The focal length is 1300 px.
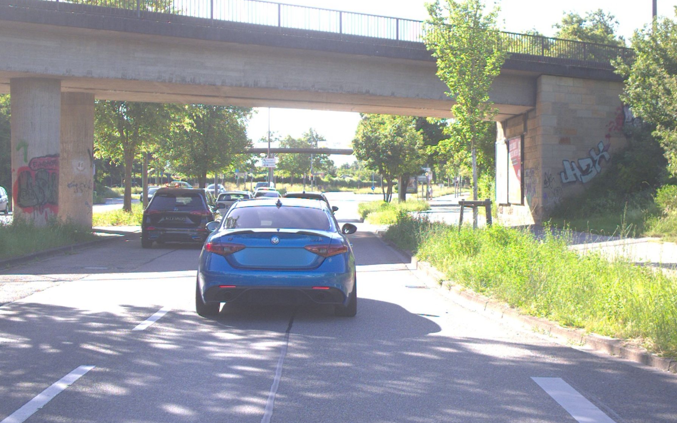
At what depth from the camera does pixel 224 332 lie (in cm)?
1374

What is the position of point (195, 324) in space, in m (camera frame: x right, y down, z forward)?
(-1.59, 1.25, 14.43)

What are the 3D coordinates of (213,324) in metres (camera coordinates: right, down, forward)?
(-1.41, 1.27, 14.60)

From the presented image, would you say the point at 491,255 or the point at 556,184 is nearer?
the point at 491,255

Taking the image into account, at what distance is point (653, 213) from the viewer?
3786cm

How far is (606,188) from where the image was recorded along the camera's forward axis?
48.9 metres

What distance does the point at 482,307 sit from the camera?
17889mm

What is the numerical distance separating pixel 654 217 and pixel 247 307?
2576cm

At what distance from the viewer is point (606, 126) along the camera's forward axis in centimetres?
4936

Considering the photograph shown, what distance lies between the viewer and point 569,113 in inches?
1883

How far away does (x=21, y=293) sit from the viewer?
17831 millimetres

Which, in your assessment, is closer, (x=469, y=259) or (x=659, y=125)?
(x=469, y=259)

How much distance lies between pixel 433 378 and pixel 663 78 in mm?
35668

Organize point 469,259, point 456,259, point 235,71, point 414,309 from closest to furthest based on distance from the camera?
1. point 414,309
2. point 469,259
3. point 456,259
4. point 235,71

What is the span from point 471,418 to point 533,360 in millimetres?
3227

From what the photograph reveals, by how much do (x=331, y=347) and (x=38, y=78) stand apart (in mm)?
24981

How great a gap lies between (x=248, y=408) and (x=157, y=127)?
4825cm

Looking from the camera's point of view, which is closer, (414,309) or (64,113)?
(414,309)

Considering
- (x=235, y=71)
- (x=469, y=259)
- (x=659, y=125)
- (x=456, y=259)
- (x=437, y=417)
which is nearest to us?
(x=437, y=417)

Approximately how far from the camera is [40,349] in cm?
1192

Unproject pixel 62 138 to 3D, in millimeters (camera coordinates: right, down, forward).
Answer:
(-7654, -2005, 35926)

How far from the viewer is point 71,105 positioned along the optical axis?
36.2 metres

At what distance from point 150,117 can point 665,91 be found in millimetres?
22201
